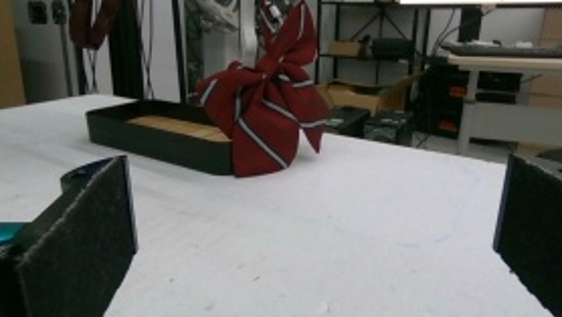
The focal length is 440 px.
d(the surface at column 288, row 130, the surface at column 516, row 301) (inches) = 8
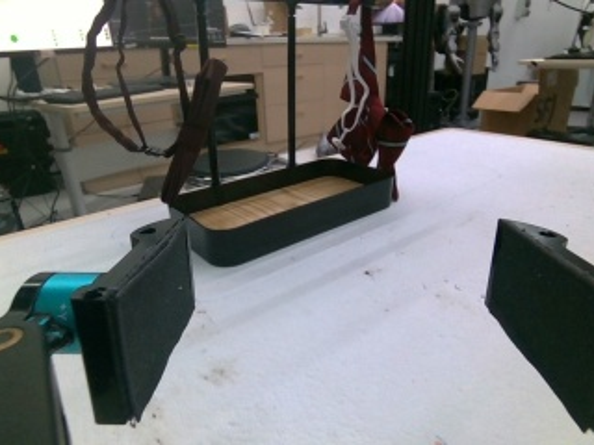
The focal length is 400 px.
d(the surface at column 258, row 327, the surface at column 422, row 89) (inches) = 95
